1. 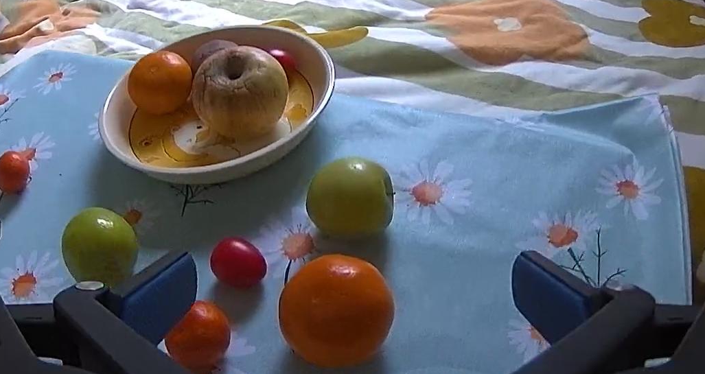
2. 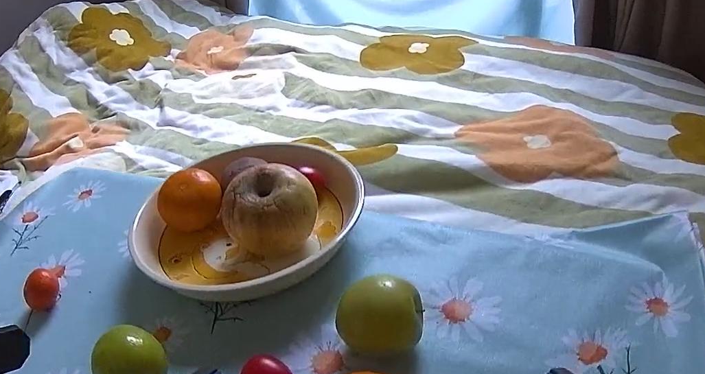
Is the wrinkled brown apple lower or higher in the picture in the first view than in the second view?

higher

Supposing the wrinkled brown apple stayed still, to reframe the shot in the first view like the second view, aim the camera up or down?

up

